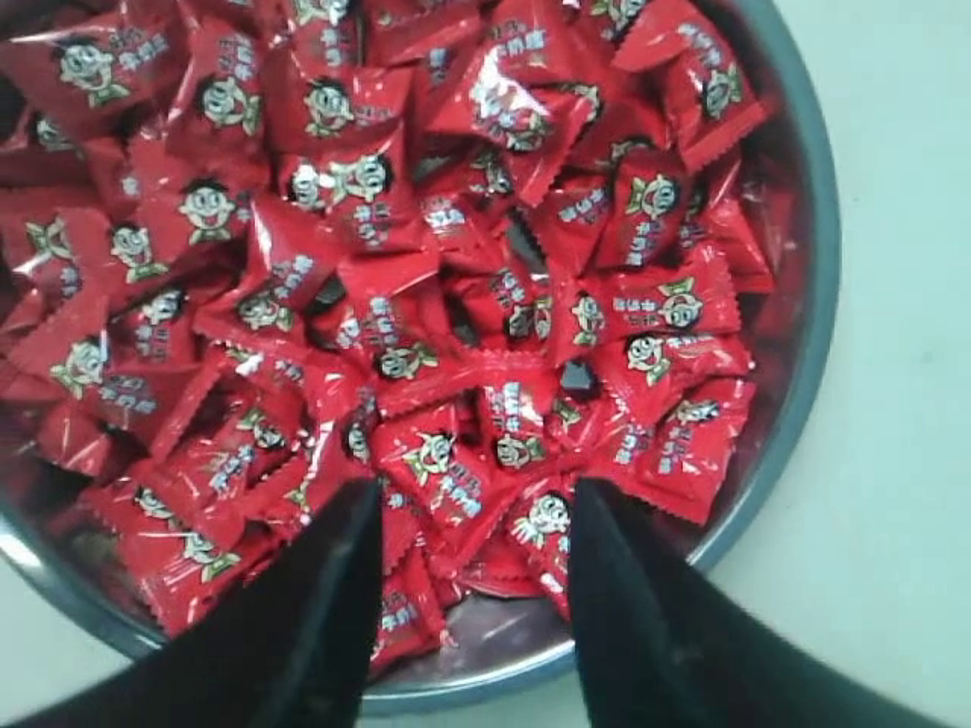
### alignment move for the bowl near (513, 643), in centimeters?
right: 1.0 cm, then down: 8.7 cm

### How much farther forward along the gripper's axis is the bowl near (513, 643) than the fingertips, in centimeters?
6.9 cm

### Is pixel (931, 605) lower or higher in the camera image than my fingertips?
lower

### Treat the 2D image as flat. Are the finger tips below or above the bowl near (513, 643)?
above

